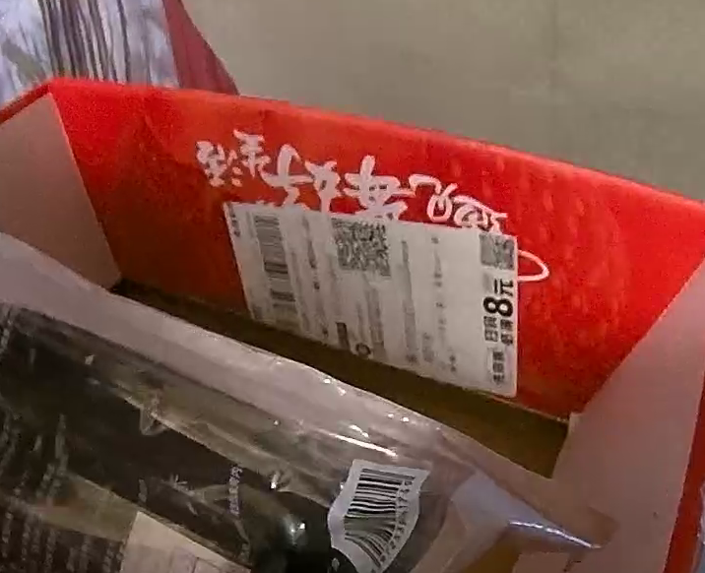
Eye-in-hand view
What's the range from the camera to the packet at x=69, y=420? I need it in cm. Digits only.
15.8

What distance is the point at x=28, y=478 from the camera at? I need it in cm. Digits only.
16.0

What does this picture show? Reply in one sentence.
An open red box with white Chinese lettering and a shipping-style label on its inner side has a dark package in clear plastic lying in front of that side.

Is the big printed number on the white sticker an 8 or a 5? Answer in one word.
8

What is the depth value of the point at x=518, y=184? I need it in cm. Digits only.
24.6

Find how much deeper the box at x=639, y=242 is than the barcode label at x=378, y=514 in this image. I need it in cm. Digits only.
10.5

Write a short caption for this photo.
Clear-wrapped package in an open box

